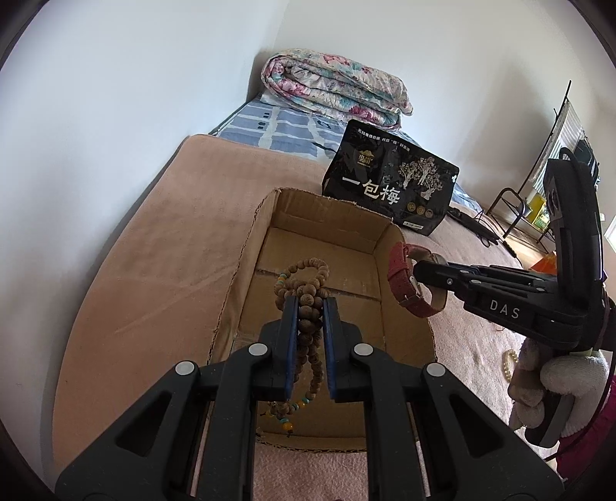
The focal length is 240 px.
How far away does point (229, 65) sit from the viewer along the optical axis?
508 mm

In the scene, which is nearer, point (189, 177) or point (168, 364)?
point (168, 364)

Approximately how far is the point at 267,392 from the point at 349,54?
1623 mm

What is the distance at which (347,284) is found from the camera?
274 millimetres

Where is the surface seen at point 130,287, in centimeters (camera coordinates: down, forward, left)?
(4.5, 18.9, 18.2)

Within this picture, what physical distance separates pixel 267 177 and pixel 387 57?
1.396 meters

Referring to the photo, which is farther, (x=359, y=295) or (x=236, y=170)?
(x=236, y=170)

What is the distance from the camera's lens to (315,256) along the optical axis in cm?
29.3

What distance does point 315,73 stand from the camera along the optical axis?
0.839m

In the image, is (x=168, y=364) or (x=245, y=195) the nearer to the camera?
(x=168, y=364)

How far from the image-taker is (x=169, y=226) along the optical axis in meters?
0.263

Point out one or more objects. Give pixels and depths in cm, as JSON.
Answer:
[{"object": "open cardboard box", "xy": [246, 246], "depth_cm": 20.2}]

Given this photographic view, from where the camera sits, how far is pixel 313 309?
0.372 feet

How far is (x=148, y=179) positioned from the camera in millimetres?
307

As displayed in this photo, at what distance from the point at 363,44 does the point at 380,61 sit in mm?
158

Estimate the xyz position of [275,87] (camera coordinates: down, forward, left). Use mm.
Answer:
(-664, 854, 145)

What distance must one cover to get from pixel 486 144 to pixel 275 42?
5.955ft

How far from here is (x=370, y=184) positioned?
14.72 inches
